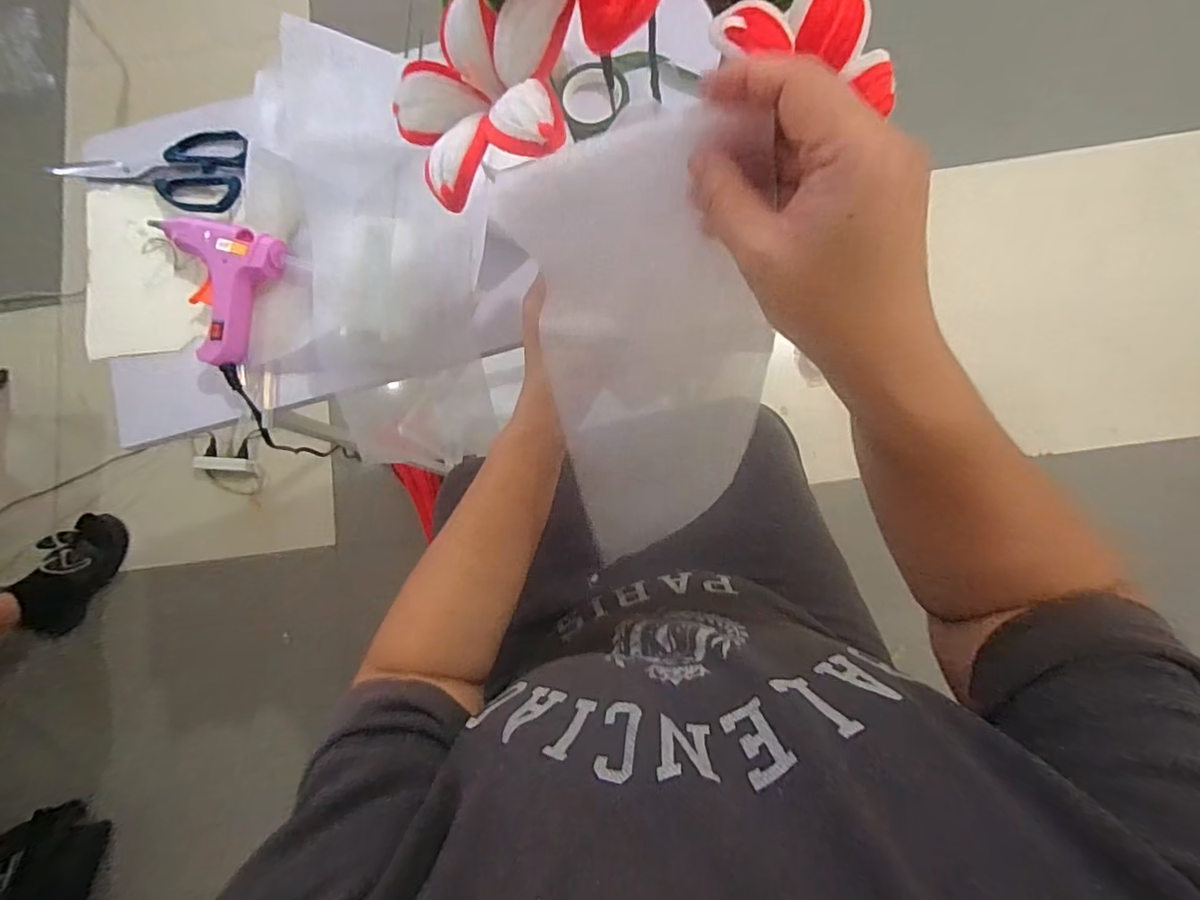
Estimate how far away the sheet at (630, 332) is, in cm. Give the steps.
Opposite edges: (630, 125), (630, 554)
Physical size across the view ≈ 26.4 cm
Size in pixels = 554 − 125 = 429 px
Focal length ≈ 550 px
Distance from the camera = focal length × physical size ÷ size in pixels = 550 × 26.4 ÷ 429 = 33.8 cm
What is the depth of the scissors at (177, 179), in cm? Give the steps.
Opposite edges: (47, 172), (245, 172)
Physical size across the view ≈ 16.5 cm
Size in pixels = 245 − 47 = 198 px
Distance from the camera = focal length × physical size ÷ size in pixels = 550 × 16.5 ÷ 198 = 45.8 cm
